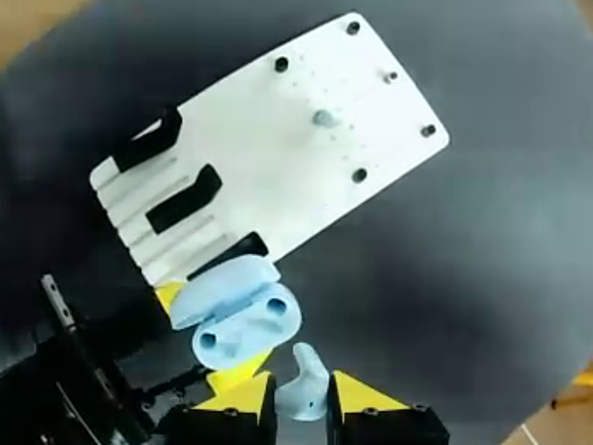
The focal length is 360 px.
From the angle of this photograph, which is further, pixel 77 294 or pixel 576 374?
pixel 576 374

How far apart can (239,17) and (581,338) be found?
21.08 inches

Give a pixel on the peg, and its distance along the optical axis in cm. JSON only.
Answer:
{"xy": [324, 118], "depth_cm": 28.0}

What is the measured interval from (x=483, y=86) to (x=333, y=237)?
0.230 metres

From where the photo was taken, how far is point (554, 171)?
331mm

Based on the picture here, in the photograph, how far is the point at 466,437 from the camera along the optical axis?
12.29 inches

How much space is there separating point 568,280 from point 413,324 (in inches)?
8.28

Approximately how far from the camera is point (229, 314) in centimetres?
14.6

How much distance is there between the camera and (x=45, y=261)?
28.8 centimetres

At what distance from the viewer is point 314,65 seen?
12.08 inches

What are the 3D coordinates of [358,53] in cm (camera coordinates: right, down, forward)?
(5.6, -16.0, 31.1)

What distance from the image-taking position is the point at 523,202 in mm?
325

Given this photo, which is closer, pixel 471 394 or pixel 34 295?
pixel 34 295

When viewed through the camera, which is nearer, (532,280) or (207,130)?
(207,130)

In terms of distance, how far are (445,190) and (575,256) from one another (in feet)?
0.651

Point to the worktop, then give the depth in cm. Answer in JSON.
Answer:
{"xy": [522, 208], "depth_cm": 32.5}

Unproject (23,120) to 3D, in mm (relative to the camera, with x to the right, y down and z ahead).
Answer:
(-291, -114, 291)

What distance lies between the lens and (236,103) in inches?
11.82

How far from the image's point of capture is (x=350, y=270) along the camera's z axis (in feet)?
1.008
